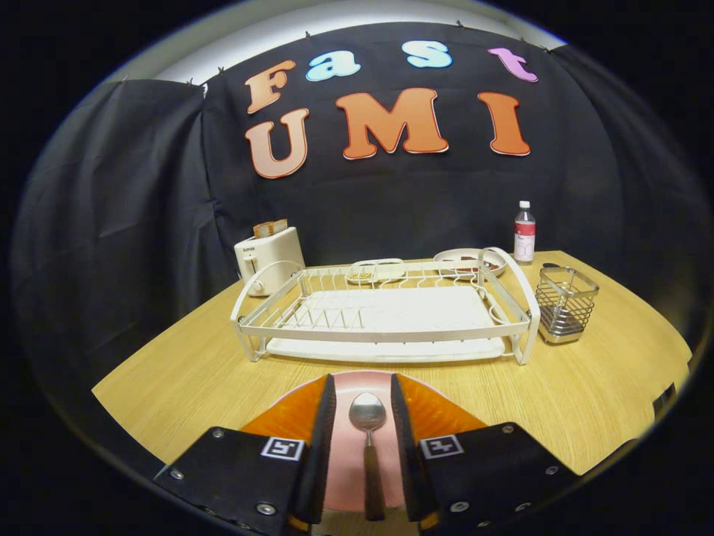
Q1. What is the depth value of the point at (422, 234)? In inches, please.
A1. 30.4

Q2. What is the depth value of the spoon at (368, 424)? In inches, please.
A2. 6.8

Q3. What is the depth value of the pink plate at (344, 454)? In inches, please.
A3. 6.0

